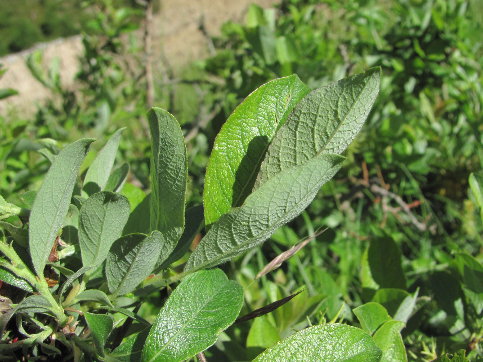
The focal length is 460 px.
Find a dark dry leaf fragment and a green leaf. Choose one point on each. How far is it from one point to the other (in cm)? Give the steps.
Dark dry leaf fragment: at (267, 308), depth: about 12.6 cm
Green leaf: at (264, 211), depth: about 11.2 cm
Offset in the image plane: about 2.8 cm
Depth offset = 12.6 - 11.2 = 1.4 cm
Distance = sqrt(offset in the image plane^2 + depth offset^2) = sqrt(2.8^2 + 1.4^2) = 3.1 cm
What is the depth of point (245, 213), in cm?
11.3
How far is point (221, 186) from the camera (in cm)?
12.6
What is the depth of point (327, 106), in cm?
11.7
